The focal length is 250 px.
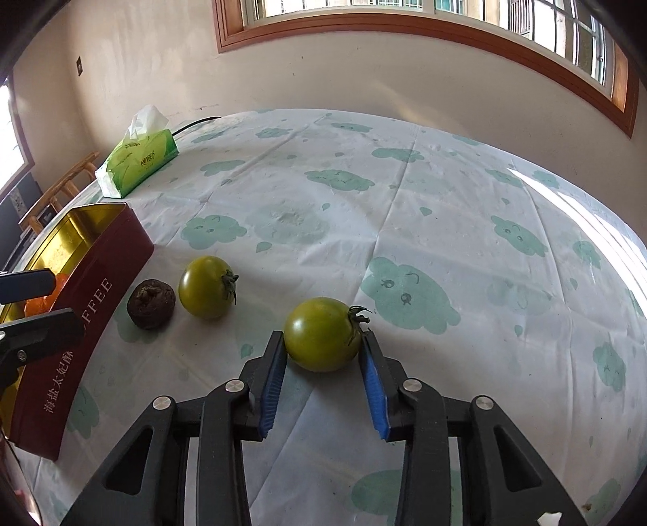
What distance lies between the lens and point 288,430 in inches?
3.99

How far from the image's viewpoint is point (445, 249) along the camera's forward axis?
0.554 feet

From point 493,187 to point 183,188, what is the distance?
0.370 meters

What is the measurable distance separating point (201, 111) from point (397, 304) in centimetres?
123.3

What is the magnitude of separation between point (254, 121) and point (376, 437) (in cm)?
51.2

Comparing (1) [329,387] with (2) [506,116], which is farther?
(2) [506,116]

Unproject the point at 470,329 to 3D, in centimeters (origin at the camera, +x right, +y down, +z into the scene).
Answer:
(8.9, 3.3, 12.7)

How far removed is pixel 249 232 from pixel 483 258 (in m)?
0.184

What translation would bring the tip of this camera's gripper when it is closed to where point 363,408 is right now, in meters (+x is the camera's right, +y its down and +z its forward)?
(0.019, 0.028, -0.022)

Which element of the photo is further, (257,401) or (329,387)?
(329,387)

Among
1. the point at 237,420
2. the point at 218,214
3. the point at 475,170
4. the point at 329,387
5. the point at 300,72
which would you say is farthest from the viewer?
the point at 300,72

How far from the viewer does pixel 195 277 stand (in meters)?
0.124

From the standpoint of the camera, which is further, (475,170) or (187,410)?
(475,170)

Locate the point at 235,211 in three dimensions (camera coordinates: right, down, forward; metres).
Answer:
(-0.078, -0.058, 0.211)

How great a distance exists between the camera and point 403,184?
22.7 cm

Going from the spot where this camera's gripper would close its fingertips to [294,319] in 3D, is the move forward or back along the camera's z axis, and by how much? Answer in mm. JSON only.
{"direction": "back", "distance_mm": 22}

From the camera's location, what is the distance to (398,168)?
0.820 ft

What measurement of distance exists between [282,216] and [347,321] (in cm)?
12.6

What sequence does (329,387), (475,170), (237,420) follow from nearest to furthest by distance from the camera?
(237,420) → (329,387) → (475,170)

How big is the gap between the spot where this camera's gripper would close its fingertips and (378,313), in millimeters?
36

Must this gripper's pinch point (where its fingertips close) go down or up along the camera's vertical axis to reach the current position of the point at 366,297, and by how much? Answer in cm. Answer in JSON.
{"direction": "up", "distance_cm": 2.3}

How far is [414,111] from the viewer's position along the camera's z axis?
0.607 meters

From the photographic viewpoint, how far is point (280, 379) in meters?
0.101

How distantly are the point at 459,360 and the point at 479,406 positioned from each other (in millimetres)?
62

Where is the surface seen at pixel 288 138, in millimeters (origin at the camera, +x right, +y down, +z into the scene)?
(-49, -200, 322)

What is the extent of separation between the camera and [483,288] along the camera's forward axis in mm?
145

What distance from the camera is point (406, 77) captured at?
53.3 cm
